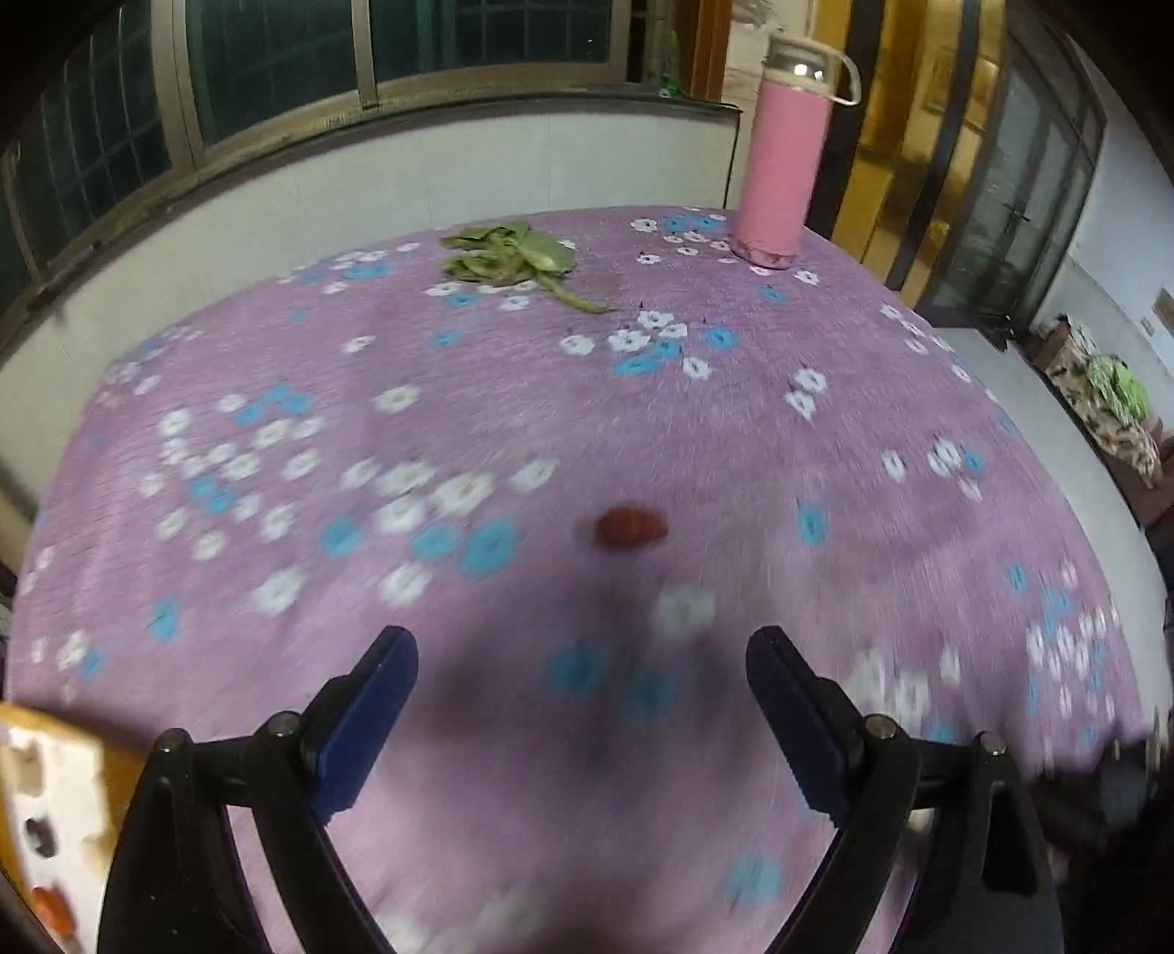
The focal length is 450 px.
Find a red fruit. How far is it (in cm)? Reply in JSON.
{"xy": [629, 525], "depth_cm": 18.4}
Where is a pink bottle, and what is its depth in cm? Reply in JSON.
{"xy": [782, 158], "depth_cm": 26.8}
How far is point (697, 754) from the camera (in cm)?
14.4
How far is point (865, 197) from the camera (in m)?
0.780
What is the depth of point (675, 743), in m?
0.146
